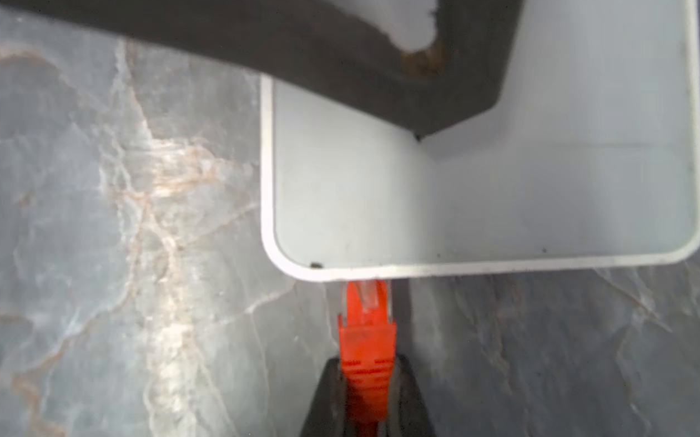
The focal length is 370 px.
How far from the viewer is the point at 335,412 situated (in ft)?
0.256

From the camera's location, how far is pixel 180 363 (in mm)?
104

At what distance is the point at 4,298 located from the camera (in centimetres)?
10.2

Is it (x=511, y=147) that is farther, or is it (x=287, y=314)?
(x=287, y=314)

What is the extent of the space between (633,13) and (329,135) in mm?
80

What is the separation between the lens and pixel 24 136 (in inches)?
4.11

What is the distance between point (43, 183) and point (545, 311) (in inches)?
5.65

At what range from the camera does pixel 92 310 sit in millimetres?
103

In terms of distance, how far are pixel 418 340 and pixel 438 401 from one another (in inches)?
0.60

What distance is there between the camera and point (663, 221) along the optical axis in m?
0.089

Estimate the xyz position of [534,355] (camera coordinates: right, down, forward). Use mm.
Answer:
(52, 35, 109)

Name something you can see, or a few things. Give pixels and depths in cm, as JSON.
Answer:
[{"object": "orange plug", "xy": [365, 340], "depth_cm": 9.1}]

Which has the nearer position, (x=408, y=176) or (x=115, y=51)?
(x=408, y=176)

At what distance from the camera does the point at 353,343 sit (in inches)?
3.56

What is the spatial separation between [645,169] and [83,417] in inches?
5.86

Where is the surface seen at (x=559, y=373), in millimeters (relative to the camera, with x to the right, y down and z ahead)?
(59, 40, 109)

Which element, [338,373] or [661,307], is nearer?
[338,373]

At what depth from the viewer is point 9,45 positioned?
10.5cm
